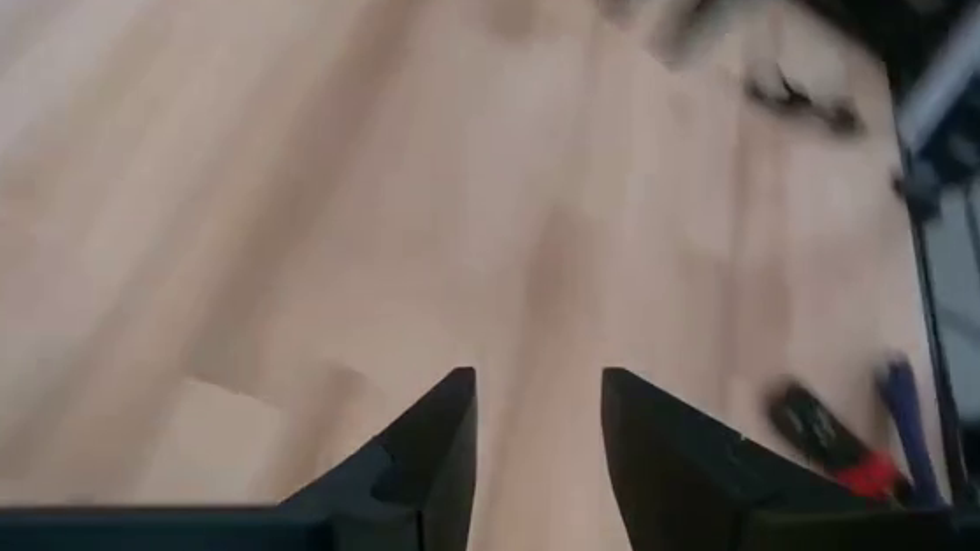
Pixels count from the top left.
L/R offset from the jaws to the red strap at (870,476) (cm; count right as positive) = +21.0
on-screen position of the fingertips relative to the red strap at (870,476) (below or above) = above
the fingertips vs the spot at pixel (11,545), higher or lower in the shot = higher
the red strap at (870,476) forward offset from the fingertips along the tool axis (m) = 0.177
